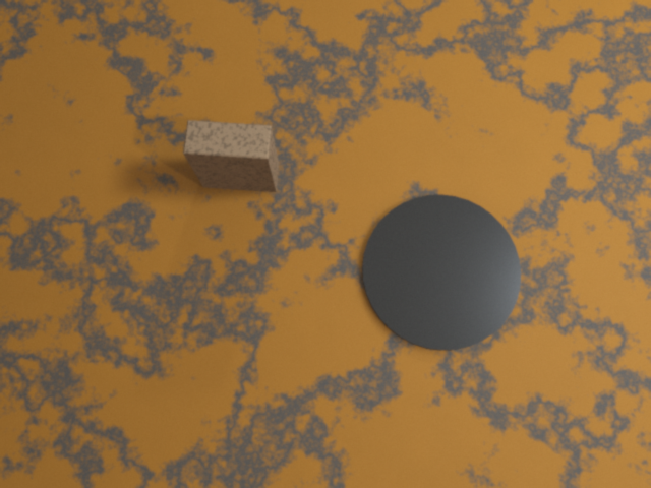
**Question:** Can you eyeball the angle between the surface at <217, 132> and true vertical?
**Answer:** 90 deg

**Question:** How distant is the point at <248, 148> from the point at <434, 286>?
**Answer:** 14.9 centimeters

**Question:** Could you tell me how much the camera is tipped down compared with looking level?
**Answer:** 76 deg

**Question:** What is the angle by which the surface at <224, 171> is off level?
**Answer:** 90 deg

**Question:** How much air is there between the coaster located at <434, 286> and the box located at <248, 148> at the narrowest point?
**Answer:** 7.1 centimeters

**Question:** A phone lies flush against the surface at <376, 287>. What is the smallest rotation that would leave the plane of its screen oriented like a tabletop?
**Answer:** 0 deg

